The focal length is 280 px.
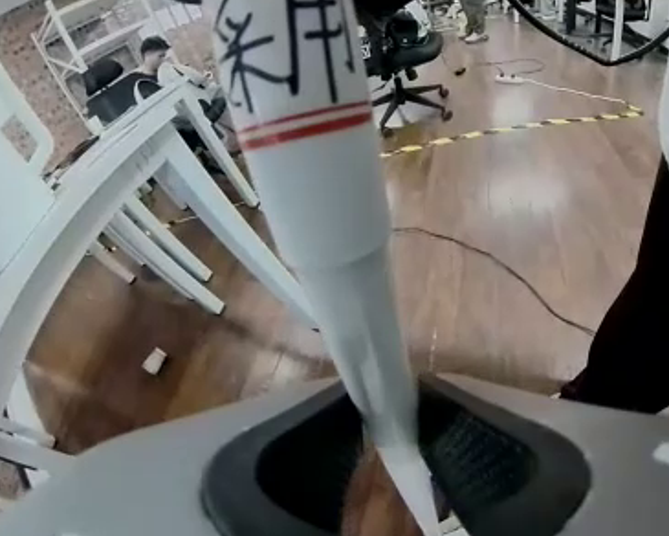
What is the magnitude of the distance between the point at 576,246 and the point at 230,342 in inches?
52.06

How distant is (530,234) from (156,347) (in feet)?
5.428

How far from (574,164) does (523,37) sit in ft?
8.392

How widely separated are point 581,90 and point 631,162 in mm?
857

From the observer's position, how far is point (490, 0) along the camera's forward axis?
3087 mm

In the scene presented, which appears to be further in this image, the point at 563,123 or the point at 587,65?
the point at 587,65

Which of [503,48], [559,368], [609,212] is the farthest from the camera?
[503,48]

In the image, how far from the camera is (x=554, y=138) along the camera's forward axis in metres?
1.027

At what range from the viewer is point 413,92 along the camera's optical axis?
1505mm

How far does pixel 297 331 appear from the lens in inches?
38.87

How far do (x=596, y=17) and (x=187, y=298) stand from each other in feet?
14.543

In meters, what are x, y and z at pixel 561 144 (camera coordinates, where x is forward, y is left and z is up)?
(0.989, -1.098, 0.597)

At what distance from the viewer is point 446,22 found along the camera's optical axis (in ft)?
9.295

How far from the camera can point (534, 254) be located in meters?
0.782

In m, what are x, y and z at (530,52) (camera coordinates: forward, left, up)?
(1.716, -1.771, 2.015)

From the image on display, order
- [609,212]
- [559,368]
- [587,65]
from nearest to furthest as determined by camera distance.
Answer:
[559,368] → [609,212] → [587,65]

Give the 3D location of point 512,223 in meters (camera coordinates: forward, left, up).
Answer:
(0.882, -0.655, 0.159)

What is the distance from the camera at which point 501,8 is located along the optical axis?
287.8cm

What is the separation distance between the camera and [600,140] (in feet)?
2.967

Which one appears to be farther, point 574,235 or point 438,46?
point 438,46

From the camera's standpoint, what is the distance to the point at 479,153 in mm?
1156

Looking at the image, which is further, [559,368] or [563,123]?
[563,123]

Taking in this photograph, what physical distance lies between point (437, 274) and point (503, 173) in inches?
23.80
